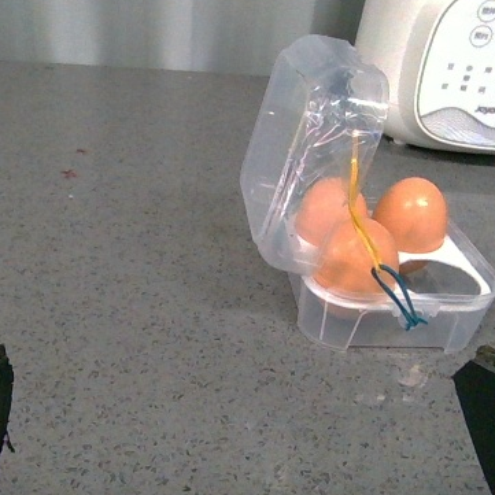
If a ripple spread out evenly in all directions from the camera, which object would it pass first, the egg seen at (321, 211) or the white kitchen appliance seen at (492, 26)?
the egg

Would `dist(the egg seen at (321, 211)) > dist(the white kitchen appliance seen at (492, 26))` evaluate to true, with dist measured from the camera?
no

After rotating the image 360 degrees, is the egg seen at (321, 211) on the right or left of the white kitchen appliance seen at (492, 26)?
left

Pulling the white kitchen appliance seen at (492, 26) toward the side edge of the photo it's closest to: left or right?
right

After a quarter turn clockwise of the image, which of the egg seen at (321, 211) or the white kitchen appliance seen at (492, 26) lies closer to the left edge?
the egg

